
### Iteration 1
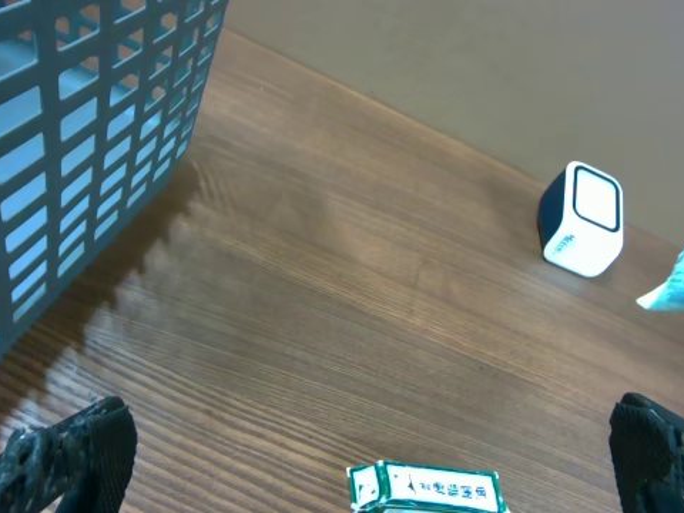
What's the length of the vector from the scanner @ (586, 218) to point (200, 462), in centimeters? 49.0 cm
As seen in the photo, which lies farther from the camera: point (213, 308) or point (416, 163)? Point (416, 163)

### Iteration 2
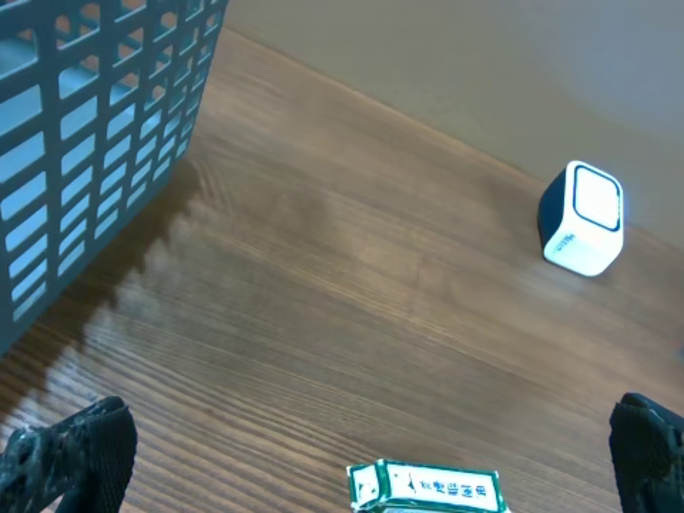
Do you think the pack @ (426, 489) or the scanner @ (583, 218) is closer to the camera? The pack
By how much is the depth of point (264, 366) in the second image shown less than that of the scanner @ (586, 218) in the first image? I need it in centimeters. 18.9 cm
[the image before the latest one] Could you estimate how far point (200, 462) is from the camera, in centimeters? 29.7 cm
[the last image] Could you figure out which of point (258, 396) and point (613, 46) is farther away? Point (613, 46)
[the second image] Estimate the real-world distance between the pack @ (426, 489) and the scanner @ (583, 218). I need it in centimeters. 39.0 cm
